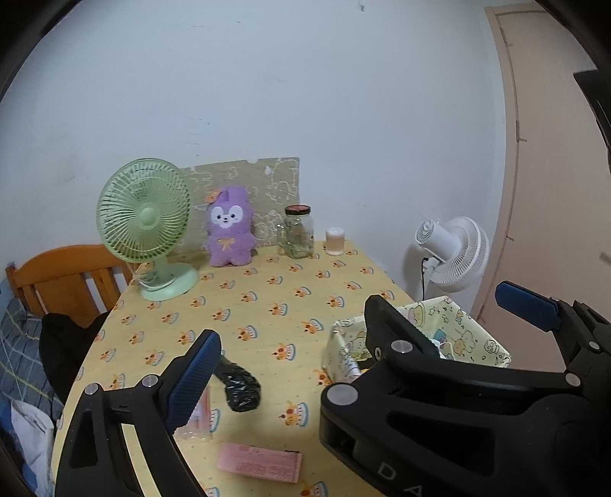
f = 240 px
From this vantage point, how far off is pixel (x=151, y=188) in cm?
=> 35.8
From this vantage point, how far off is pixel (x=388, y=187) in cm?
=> 76.4
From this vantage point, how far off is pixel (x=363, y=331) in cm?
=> 29.2
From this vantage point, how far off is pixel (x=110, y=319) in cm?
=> 39.6
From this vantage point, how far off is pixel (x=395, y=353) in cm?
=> 6.5
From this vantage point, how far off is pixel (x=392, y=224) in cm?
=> 83.4
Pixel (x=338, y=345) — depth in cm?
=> 24.9
